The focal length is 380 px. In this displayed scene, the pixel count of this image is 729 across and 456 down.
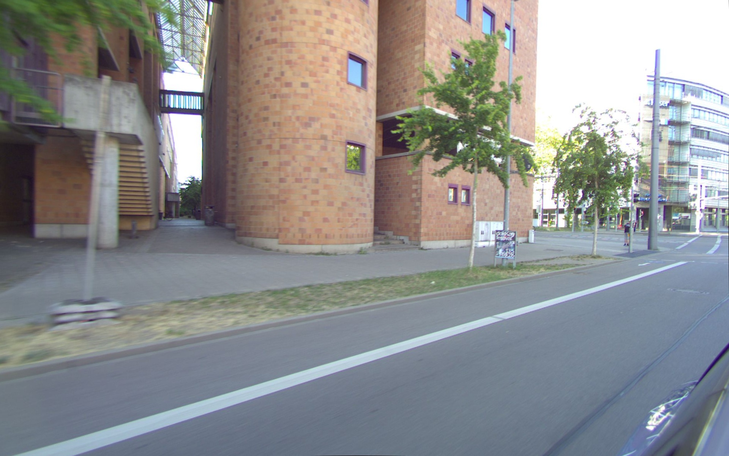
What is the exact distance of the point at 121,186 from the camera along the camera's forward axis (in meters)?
14.9

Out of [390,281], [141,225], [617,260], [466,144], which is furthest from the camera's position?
[141,225]

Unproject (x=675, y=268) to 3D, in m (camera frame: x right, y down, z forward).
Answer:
(10.79, 1.48, 12.87)

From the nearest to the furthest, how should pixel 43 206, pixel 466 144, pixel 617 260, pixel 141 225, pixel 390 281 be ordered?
pixel 390 281, pixel 466 144, pixel 43 206, pixel 617 260, pixel 141 225

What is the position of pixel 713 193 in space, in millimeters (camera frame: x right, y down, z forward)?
(55870, -4480, 59475)

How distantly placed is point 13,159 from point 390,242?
16.9 metres

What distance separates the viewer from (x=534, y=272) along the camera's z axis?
1126cm

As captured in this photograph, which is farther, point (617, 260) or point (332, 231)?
point (617, 260)

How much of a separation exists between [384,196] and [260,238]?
24.6 ft

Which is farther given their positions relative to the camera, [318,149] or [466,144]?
[318,149]

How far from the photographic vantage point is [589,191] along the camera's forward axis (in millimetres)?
17453

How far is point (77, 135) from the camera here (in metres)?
11.8

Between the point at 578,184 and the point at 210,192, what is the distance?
2626 cm

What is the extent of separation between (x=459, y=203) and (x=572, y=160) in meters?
5.46

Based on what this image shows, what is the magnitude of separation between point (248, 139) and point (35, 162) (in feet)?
23.6

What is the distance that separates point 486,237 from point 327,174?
1087 cm

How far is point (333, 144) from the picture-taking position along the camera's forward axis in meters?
14.3

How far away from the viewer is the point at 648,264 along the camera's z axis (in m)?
14.2

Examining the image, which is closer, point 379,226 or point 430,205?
point 430,205

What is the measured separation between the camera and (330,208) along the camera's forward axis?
561 inches

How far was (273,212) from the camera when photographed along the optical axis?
554 inches

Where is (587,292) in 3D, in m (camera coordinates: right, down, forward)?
(5.17, 1.49, 8.54)

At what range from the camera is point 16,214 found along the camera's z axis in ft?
54.6
